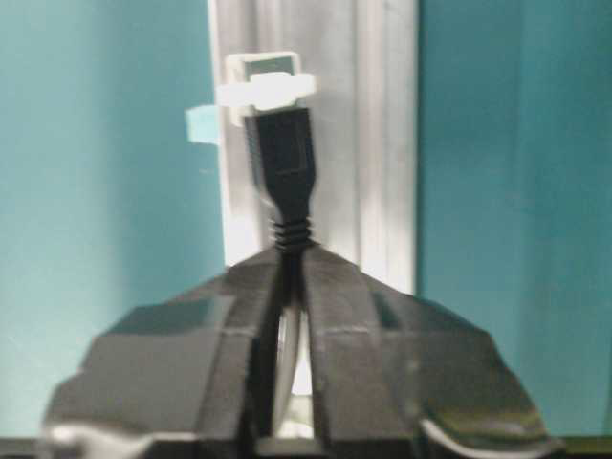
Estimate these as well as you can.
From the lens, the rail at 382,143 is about 19 cm away.
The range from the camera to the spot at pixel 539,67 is 21 cm.
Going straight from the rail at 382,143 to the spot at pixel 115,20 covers 9 cm.
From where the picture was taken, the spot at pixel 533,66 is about 21 cm away.
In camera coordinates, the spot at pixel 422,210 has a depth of 22 cm.
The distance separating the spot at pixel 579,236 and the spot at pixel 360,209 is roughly 9 cm.
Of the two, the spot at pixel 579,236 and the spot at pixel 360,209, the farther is the spot at pixel 579,236.
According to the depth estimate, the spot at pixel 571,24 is 21 cm from the camera.
